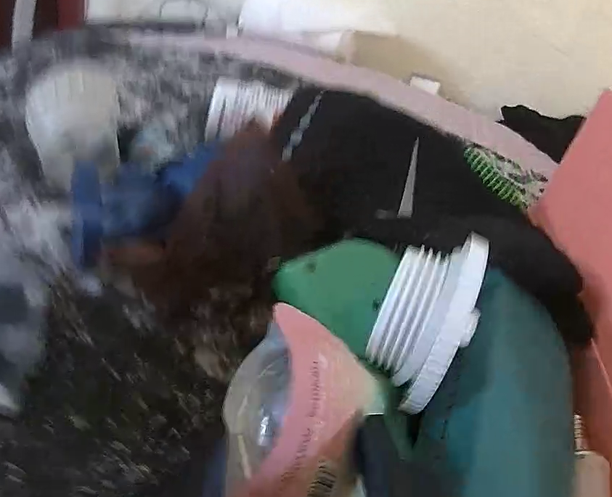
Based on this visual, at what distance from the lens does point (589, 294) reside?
193 millimetres

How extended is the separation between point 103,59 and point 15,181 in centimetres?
24.8

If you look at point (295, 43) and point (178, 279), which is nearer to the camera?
point (178, 279)

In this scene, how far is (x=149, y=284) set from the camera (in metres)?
0.168

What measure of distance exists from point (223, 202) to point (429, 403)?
0.349ft

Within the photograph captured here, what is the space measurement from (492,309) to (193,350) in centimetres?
11.7

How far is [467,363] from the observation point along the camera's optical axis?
143 mm

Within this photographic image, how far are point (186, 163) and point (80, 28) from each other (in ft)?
1.589

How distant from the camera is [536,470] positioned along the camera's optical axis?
0.368 feet

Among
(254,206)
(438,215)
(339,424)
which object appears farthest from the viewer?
(438,215)

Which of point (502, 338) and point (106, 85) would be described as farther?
point (106, 85)

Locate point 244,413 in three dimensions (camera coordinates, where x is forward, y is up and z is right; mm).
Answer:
(111, -43, -16)

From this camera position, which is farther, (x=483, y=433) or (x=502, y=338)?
(x=502, y=338)

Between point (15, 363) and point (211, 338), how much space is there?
8.0 centimetres

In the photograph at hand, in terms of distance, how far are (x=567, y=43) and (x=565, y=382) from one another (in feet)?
1.812

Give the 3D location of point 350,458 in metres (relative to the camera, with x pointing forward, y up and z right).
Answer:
(0.102, -0.052, 0.011)

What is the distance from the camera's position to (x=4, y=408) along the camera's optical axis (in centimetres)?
12.6

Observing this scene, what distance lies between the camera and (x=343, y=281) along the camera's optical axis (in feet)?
0.571

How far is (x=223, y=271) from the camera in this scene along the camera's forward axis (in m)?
0.170

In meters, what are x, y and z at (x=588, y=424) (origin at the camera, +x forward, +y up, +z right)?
(0.165, -0.076, 0.133)

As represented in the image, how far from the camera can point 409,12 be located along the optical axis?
1.851 ft

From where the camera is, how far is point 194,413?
145mm

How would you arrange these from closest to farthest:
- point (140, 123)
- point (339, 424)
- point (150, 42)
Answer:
point (339, 424) → point (140, 123) → point (150, 42)
